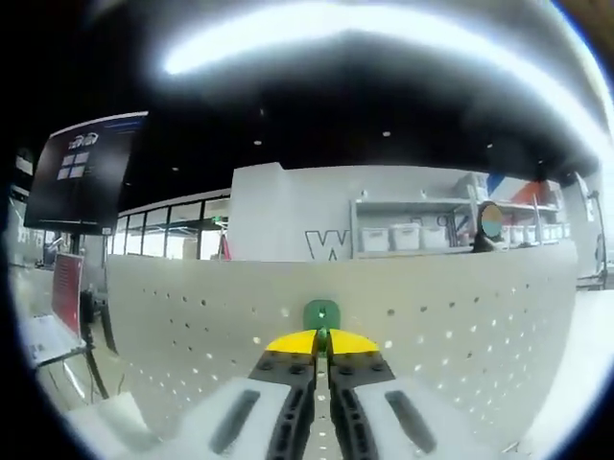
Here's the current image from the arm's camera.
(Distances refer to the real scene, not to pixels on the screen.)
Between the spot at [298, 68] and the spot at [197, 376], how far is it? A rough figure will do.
2.1 metres

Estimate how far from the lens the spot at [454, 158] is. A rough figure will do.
2.5 metres

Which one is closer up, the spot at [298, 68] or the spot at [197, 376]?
the spot at [197, 376]

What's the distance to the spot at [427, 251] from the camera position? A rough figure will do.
1.9 metres

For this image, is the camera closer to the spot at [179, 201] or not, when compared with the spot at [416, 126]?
no

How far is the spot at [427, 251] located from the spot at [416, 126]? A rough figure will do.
1.5 metres

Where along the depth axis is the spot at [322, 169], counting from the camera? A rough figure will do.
2.8 metres

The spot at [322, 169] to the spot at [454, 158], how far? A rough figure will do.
2.1 metres

